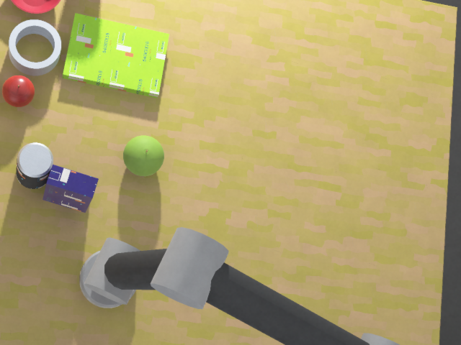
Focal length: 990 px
- narrower than 3.7 cm, the can?
a) Yes b) No
- b
- narrower than 10 cm, the book?
a) No b) Yes
- a
- narrower than 7 cm, the roll of tape?
a) No b) Yes
- a
- How far back from the lens is the can?
a) 114 cm b) 183 cm
- b
- How far is the box from me, looking through this camera?
a) 179 cm b) 386 cm
- a
